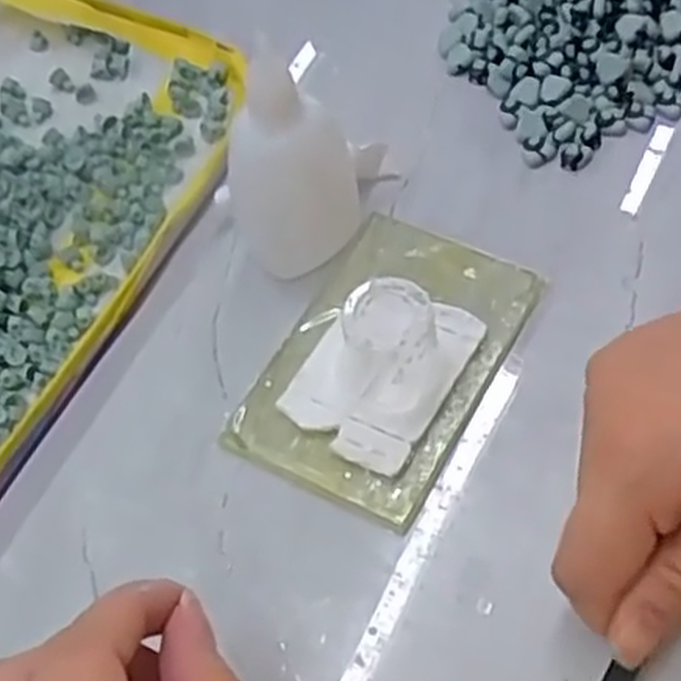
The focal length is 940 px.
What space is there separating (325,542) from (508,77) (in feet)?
0.677

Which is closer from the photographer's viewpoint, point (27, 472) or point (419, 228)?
point (27, 472)

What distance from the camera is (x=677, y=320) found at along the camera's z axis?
0.854ft

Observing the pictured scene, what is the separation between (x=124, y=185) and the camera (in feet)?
1.219

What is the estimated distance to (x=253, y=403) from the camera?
1.029 feet

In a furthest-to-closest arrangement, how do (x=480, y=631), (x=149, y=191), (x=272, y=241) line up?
(x=149, y=191), (x=272, y=241), (x=480, y=631)

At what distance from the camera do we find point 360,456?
29.8 cm

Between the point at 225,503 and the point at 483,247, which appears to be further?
the point at 483,247

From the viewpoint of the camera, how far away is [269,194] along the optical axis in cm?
31.7

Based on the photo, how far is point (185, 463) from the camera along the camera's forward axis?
312 millimetres

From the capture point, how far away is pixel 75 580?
0.294 metres

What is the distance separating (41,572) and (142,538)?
3.3 centimetres

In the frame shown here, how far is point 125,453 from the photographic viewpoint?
31.6 centimetres

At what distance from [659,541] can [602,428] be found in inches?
1.26

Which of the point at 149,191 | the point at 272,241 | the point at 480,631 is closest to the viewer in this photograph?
the point at 480,631

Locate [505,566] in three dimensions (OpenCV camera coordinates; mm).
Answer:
(49, 68, 278)

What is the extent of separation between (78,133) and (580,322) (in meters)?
0.213

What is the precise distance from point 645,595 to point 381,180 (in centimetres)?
19.2

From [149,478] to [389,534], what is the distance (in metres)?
0.082

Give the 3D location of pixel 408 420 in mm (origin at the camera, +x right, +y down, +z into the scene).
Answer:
(22, 26, 301)

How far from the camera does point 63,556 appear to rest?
0.979ft

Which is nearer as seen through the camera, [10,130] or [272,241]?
[272,241]

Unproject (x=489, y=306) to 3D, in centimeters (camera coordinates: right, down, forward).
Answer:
(5.2, -1.2, 32.3)
